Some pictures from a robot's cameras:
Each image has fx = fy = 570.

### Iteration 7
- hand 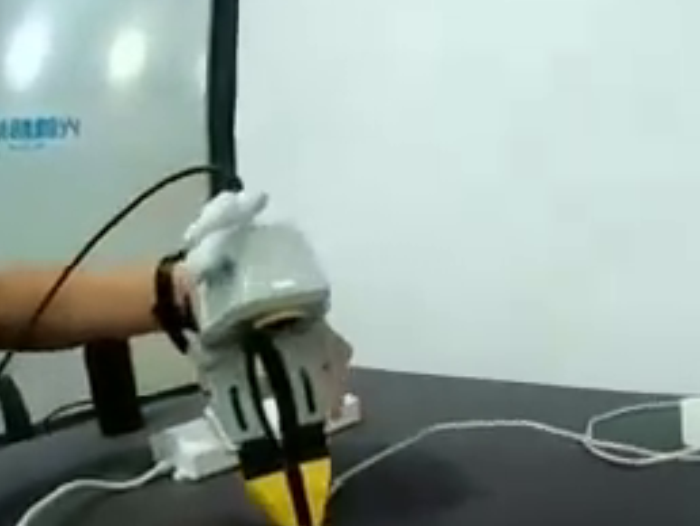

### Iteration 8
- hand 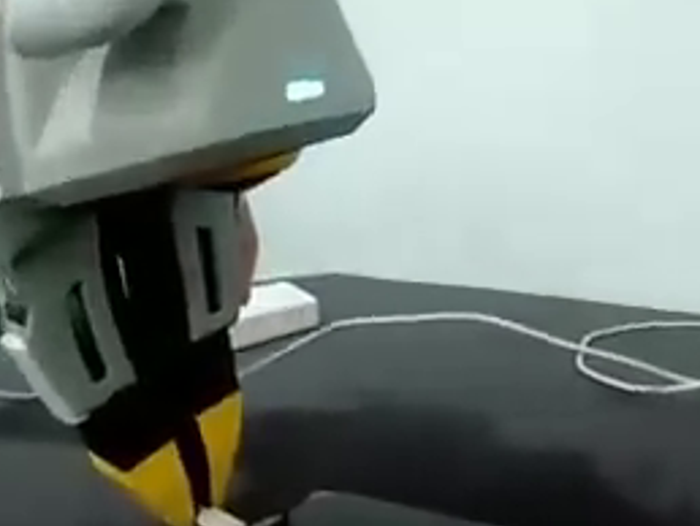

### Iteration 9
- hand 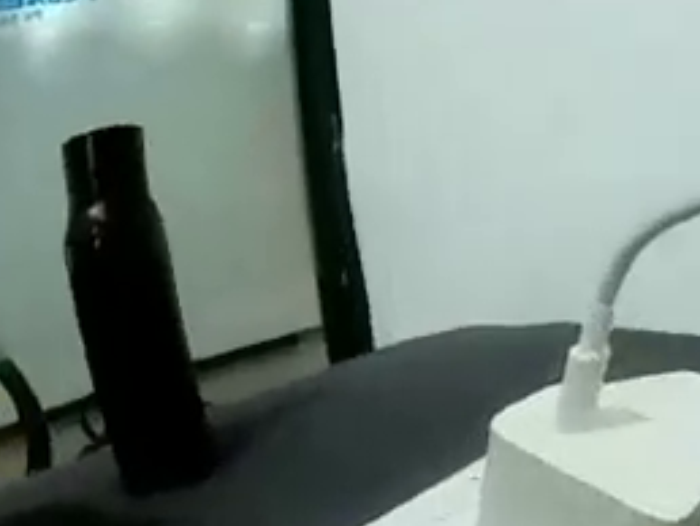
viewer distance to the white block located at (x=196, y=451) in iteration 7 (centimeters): 47
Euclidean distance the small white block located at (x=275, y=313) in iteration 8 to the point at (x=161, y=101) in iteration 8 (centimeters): 40
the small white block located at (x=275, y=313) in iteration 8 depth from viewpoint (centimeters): 48
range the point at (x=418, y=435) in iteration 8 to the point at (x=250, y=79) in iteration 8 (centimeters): 20
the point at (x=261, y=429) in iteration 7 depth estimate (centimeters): 33
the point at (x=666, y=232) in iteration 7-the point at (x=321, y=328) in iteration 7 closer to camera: point at (x=321, y=328) in iteration 7
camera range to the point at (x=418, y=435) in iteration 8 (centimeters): 25
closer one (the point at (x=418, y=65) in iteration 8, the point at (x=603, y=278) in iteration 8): point at (x=603, y=278) in iteration 8
